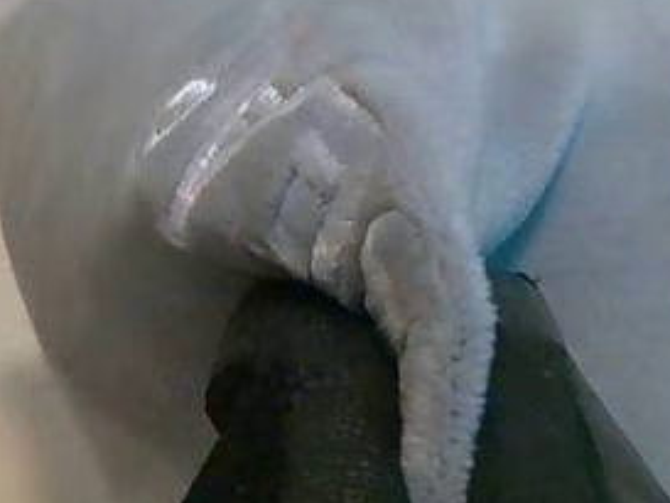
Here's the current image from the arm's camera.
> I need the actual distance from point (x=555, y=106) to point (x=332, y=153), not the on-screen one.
That's roughly 1.4 inches.
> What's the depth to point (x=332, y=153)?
Close to 3.1 inches.
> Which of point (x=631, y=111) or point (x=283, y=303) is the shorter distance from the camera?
Going with point (x=283, y=303).
